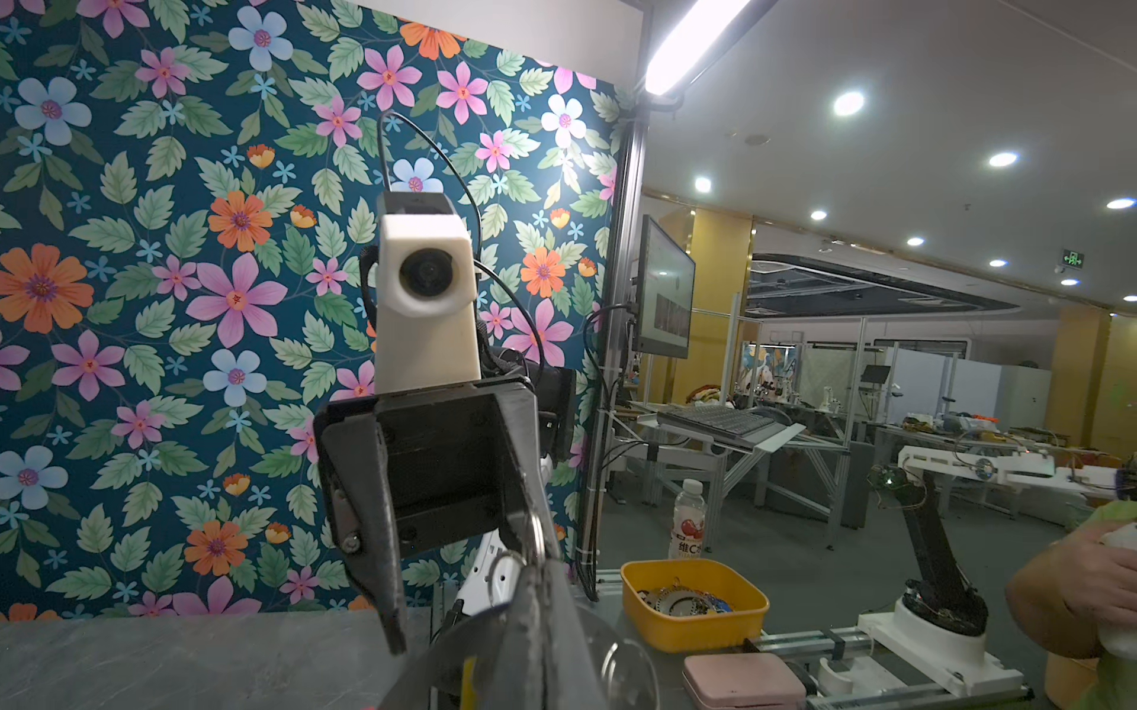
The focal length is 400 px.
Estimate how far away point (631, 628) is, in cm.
67.7
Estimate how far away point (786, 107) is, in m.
2.490
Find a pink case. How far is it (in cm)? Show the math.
Pixel: (745, 679)
Endpoints: (684, 680), (800, 680)
Apparent size = 800 - 684 = 116 px
Physical size ~ 17.0 cm
Distance = focal length * physical size / apparent size = 400 * 17.0 / 116 = 58.6 cm
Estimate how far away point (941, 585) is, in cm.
65.4
